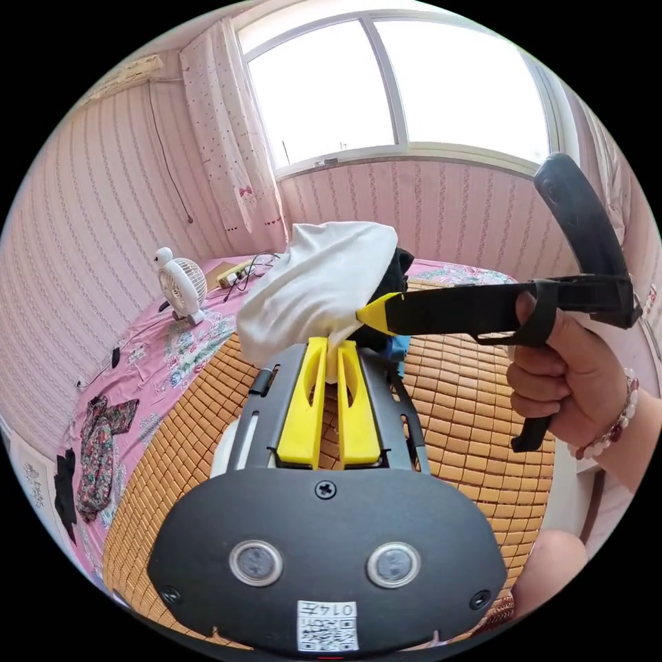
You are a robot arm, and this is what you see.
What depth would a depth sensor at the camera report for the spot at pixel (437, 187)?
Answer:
77.3 cm
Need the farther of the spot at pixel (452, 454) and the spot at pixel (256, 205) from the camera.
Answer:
the spot at pixel (256, 205)
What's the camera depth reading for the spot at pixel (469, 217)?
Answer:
79.8 cm
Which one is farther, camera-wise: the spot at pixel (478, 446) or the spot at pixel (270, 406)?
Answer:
the spot at pixel (478, 446)
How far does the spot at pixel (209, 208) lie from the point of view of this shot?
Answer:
119.8 cm
